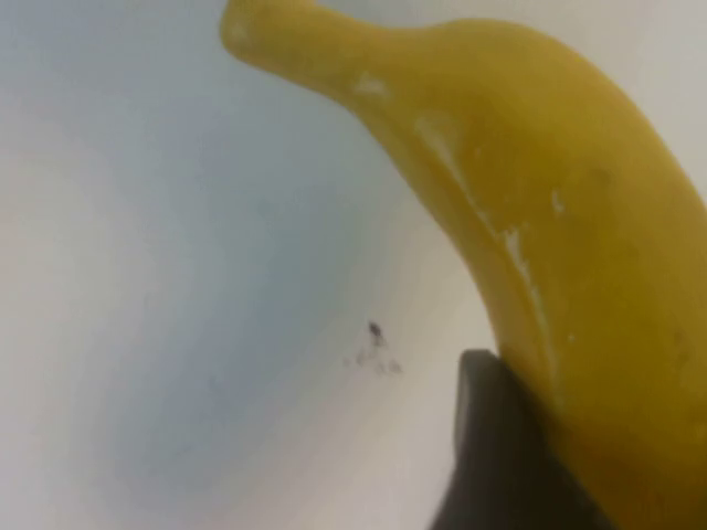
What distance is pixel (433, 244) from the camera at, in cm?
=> 17.4 cm
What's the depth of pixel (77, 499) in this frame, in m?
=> 0.172 m
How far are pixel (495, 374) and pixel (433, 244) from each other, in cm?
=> 7.3 cm
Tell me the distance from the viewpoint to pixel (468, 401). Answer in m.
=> 0.098 m
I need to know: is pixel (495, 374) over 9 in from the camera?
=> nope
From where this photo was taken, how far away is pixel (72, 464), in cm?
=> 17.1 cm
